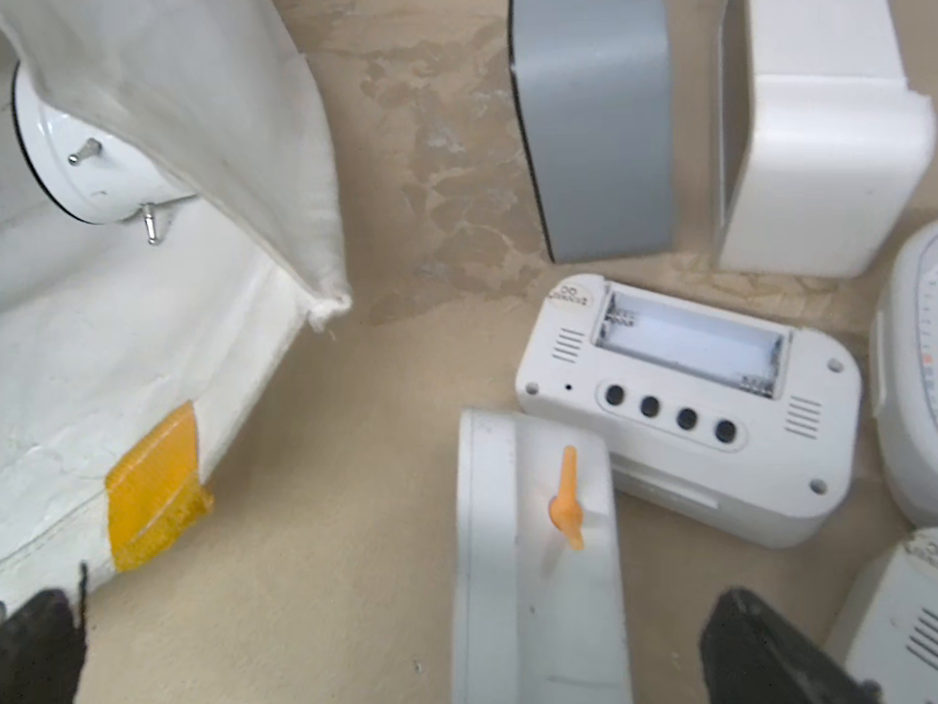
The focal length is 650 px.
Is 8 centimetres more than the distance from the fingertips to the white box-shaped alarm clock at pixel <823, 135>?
no
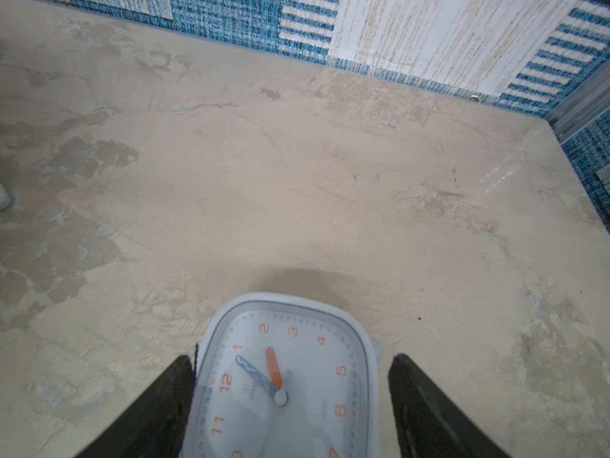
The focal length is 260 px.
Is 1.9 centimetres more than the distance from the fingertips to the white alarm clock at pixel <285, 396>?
no
